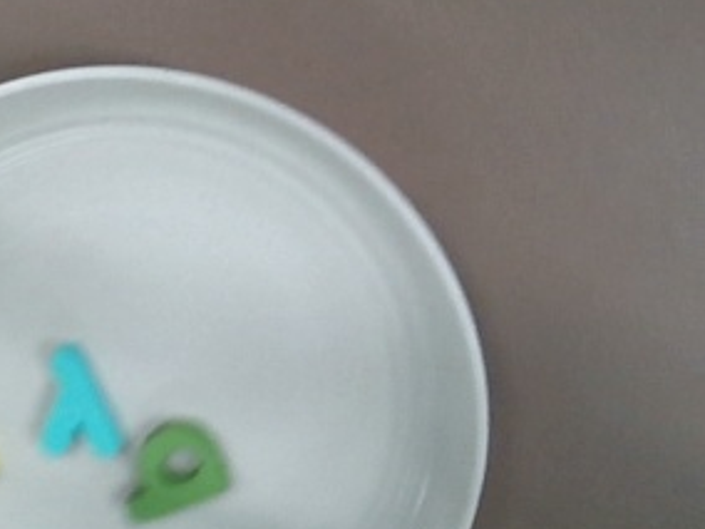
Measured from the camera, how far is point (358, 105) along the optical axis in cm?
27.2

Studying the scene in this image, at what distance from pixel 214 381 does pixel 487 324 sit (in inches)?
3.18

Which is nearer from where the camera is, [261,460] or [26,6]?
[26,6]

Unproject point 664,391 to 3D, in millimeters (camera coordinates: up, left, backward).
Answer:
(-36, -88, -297)

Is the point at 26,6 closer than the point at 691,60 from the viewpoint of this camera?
Yes

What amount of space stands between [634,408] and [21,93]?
7.72 inches

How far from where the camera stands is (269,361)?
280 millimetres

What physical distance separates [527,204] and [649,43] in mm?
54

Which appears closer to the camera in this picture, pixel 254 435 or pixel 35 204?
pixel 35 204

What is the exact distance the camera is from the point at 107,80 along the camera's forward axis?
242 millimetres

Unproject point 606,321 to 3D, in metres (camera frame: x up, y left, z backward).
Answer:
(-0.016, -0.071, -0.291)

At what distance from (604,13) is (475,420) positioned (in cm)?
11.6

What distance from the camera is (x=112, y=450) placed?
0.278 meters

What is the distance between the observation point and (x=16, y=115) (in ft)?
0.803

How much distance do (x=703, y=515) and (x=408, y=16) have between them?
171mm

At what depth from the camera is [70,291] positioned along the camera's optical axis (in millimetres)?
271

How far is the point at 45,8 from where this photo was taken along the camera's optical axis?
258 millimetres

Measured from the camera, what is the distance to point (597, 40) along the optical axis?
0.274 meters

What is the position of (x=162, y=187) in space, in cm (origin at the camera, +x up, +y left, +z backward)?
(2.2, 5.3, -26.5)

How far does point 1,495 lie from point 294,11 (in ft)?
0.551

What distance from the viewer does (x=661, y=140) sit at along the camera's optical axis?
28.2cm
